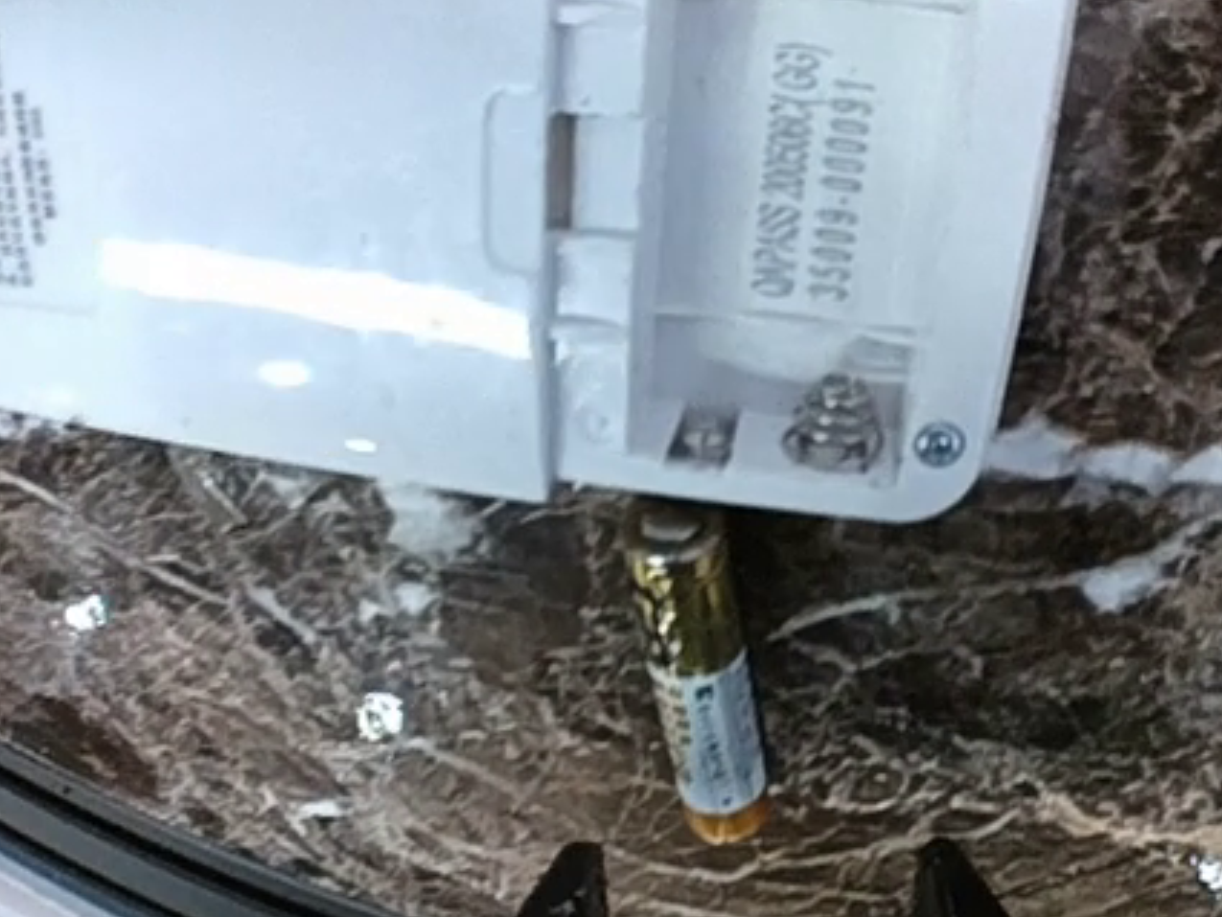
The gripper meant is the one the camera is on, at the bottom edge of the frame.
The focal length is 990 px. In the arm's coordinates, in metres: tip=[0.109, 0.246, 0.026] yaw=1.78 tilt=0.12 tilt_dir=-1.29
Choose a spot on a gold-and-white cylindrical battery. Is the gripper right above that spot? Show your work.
Gold-and-white cylindrical battery: pixel (697, 671)
Going straight down, the gripper lands at: (772, 790)
Error right in the image: about -0.007 m
Error up in the image: about 0.021 m
Image right, in the arm's axes = (cos(yaw), sin(yaw)) = (cos(1.78), sin(1.78)) = (-0.208, 0.978)
Image up, in the arm's axes = (-sin(yaw), cos(yaw)) = (-0.978, -0.208)
Move = error right * image right + error up * image up = -0.007 * (-0.208, 0.978) + 0.021 * (-0.978, -0.208) = (-0.019, -0.011) m
New position = tip + move = (0.109, 0.246) + (-0.019, -0.011) = (0.090, 0.235) m
Length of the move = sqrt((-0.019)^2 + (-0.011)^2) = 0.022 m
Lined up (within 0.02 m)? 0.022 >= 0.02, so no
